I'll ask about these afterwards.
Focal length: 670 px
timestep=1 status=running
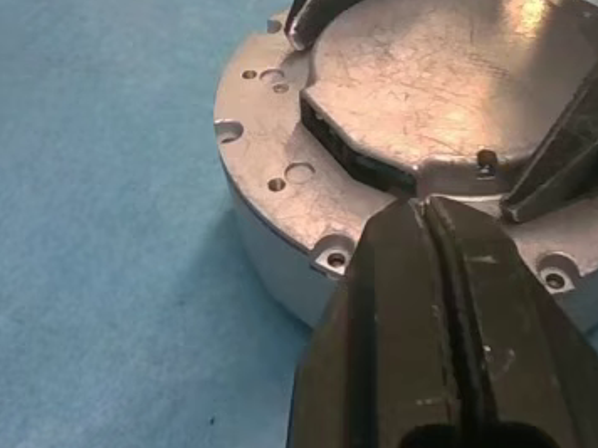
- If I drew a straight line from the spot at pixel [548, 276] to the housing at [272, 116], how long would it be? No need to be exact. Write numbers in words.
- Six centimetres
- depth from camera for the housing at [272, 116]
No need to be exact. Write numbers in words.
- Thirteen centimetres
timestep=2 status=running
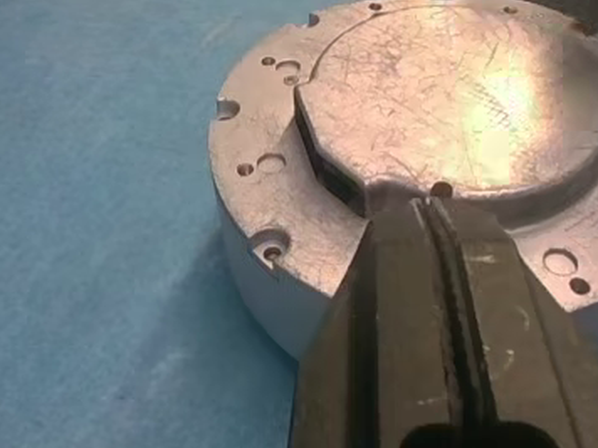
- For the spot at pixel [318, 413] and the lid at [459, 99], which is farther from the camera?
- The lid at [459, 99]
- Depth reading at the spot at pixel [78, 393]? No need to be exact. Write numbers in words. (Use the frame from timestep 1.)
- Thirteen centimetres
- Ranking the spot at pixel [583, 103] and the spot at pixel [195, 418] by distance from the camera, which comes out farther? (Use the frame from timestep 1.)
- The spot at pixel [195, 418]
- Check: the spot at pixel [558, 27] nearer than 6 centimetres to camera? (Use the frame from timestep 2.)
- No
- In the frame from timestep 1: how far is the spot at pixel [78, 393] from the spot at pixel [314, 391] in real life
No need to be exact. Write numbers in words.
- Eight centimetres
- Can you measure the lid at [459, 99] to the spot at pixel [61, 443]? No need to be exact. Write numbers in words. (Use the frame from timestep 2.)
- Ten centimetres
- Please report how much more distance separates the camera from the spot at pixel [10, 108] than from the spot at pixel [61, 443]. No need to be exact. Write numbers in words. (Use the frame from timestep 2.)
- Seven centimetres
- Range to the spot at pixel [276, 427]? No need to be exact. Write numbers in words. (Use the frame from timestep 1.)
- Twelve centimetres
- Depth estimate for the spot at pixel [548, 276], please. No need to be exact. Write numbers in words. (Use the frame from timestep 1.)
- Ten centimetres
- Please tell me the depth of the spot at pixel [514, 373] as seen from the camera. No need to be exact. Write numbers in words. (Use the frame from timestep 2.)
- Six centimetres
